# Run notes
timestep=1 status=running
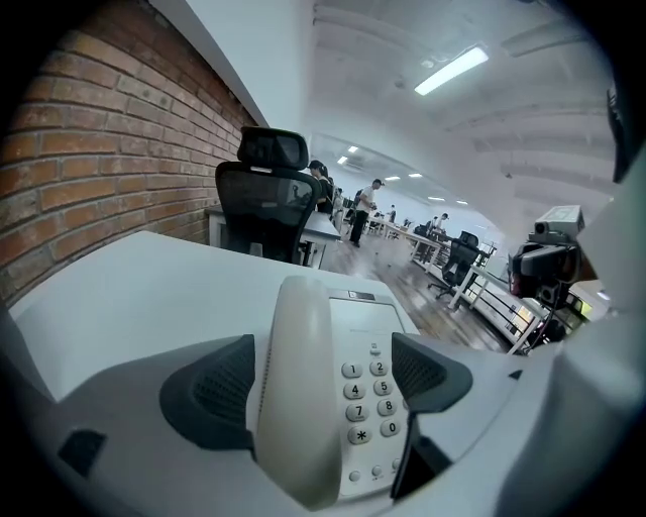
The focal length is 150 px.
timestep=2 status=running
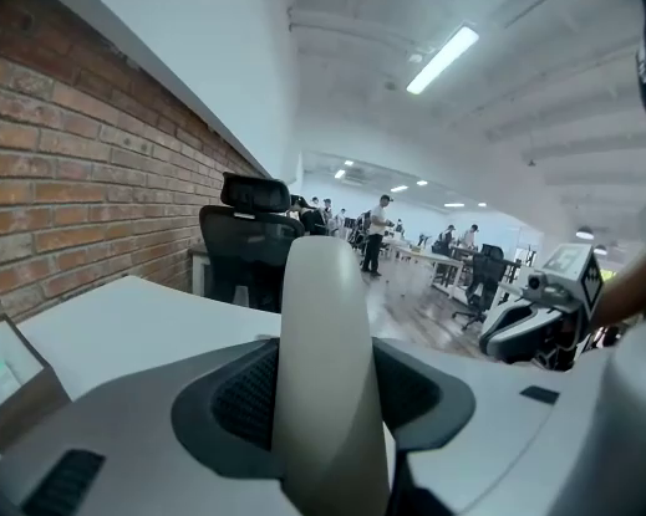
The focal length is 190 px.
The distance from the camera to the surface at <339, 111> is 2651 millimetres.
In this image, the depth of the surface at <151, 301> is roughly 409 millimetres.
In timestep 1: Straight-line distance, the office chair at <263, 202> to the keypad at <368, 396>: 755 millimetres.
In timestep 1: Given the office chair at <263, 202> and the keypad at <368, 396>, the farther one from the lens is the office chair.
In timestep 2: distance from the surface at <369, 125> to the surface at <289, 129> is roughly 1385 millimetres
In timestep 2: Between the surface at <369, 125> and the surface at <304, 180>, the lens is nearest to the surface at <369, 125>.
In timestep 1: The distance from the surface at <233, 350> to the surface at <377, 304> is 179 millimetres.
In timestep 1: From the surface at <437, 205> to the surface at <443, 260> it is 2198 millimetres.
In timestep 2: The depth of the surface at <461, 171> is 3077 millimetres.
